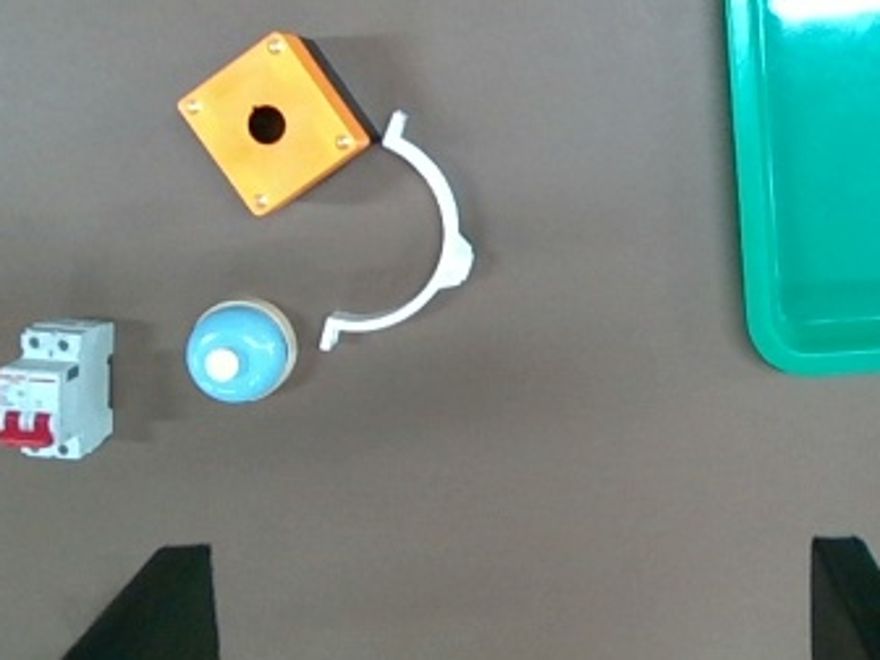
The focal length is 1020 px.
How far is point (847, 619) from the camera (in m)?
0.126
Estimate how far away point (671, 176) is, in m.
0.617
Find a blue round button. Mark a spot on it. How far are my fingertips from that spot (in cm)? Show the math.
Where the fingertips would meet: pixel (512, 559), depth ~ 16.4 cm
Blue round button: pixel (239, 354), depth ~ 59.9 cm
Forward = object depth - fingertip depth = 59.9 - 16.4 = 43.5 cm
Right of the fingertips ~ -19.0 cm
Down from the fingertips ~ 3.8 cm
Total distance = sqrt(forward**2 + right**2 + down**2) = sqrt(43.5**2 + (-19.0)**2 + 3.8**2) = 47.6 cm
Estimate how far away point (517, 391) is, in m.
0.635
